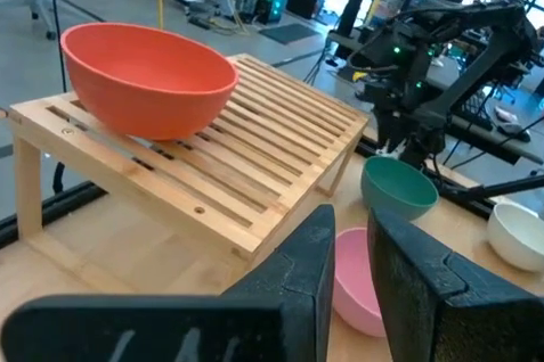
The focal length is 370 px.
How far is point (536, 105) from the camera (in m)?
4.706
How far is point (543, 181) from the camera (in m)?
0.760
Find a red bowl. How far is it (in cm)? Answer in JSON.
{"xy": [177, 77], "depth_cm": 40.3}
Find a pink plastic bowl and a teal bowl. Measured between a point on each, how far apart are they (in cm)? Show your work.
Pink plastic bowl: pixel (350, 255), depth: about 50.4 cm
Teal bowl: pixel (382, 195), depth: about 63.6 cm
Gap across the image: about 9.7 cm
Depth gap = 63.6 - 50.4 = 13.2 cm
Straight-line distance = sqrt(gap across the image^2 + depth gap^2) = sqrt(9.7^2 + 13.2^2) = 16.4 cm
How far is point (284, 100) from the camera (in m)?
0.540
